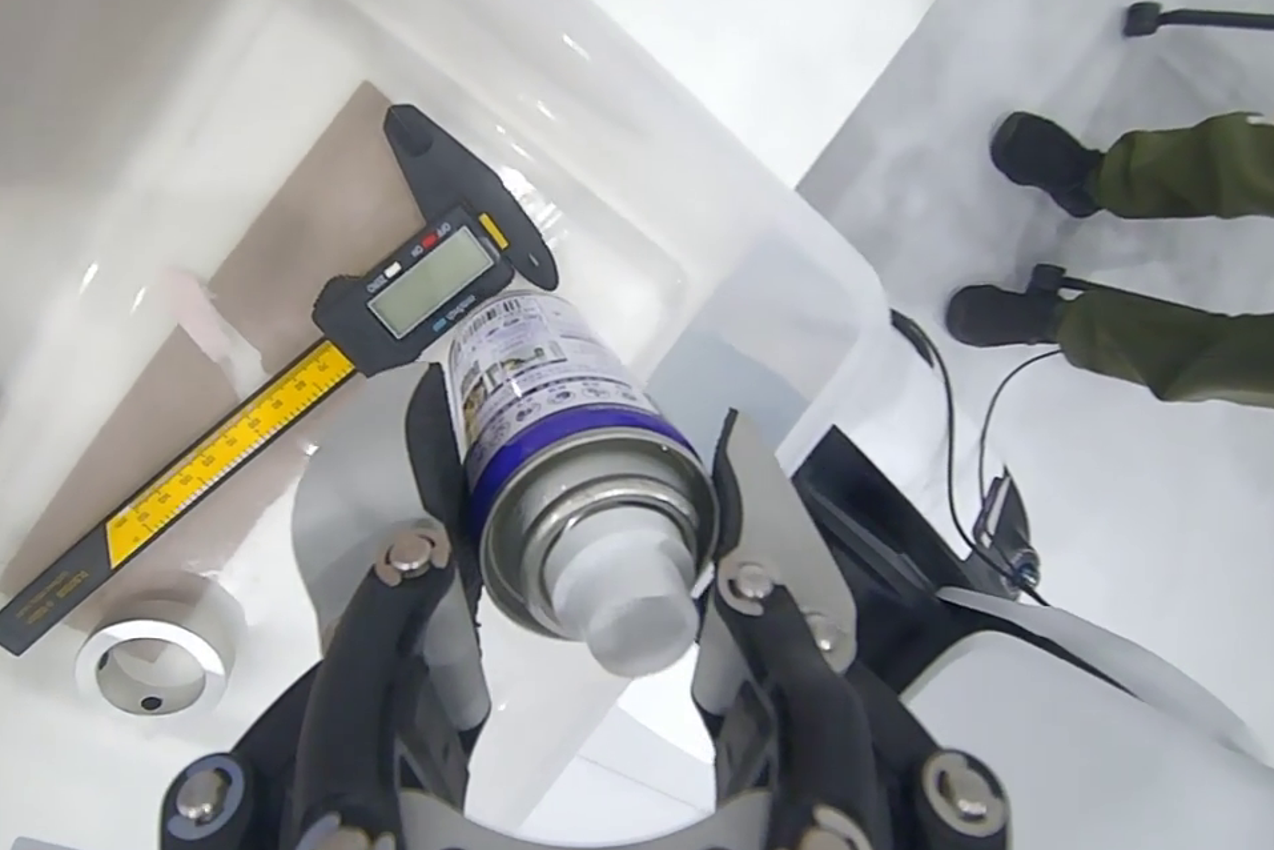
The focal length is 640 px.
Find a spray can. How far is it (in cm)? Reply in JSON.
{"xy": [523, 376], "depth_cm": 12.8}
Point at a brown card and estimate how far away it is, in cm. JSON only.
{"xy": [201, 388], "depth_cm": 20.9}
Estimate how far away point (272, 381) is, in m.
0.207
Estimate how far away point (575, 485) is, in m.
0.107
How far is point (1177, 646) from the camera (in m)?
1.648
